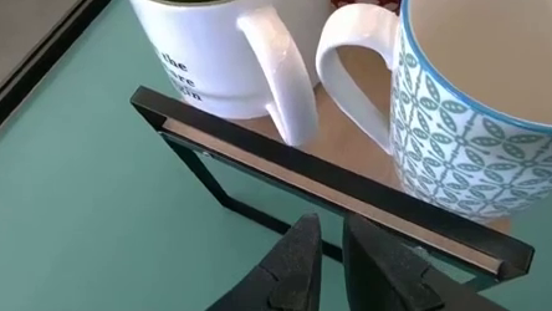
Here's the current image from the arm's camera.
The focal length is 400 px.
distance camera to the surface at [87, 218]: 39.0 cm
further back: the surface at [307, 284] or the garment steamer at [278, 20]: not visible
teal-patterned mug (x, y): [521, 70]
pixel of the olive-lined mug: [220, 20]
point-to-point distance the surface at [460, 62]–the surface at [37, 59]: 48.9 cm
